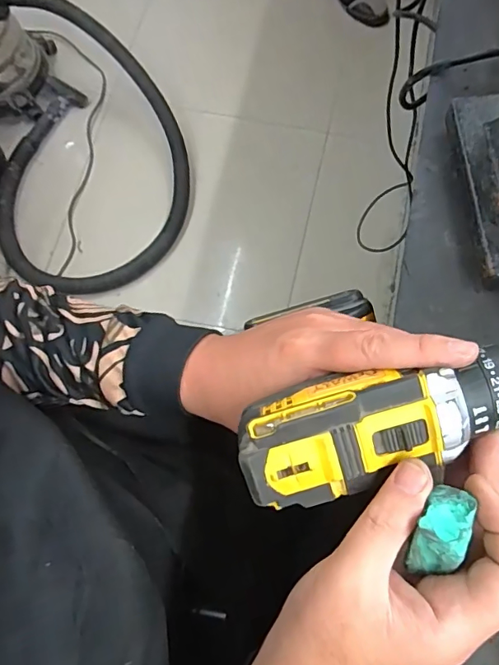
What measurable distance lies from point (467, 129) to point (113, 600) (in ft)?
1.312

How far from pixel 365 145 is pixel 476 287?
3.580 ft

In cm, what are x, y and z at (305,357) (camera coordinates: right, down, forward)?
(3.6, 1.7, 26.4)

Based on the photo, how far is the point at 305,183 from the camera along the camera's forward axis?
1372 mm

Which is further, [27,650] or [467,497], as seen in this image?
[27,650]

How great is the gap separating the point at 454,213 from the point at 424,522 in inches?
9.85

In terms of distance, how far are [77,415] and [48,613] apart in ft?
0.595

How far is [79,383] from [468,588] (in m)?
0.280

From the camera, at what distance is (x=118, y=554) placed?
11.77 inches

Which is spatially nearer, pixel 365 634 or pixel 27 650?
pixel 365 634

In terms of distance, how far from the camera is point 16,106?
1.467 meters

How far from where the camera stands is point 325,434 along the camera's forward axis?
8.69 inches

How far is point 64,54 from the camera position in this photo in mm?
1577

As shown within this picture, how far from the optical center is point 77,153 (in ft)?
4.856

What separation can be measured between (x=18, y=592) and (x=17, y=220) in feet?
4.114

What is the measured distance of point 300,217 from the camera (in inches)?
54.15

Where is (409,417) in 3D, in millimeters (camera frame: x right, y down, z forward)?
(81, 43, 217)

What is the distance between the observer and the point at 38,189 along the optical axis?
4.713 feet

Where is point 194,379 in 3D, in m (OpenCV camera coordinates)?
(-0.029, 0.034, 0.318)

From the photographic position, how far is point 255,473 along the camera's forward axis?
226 mm
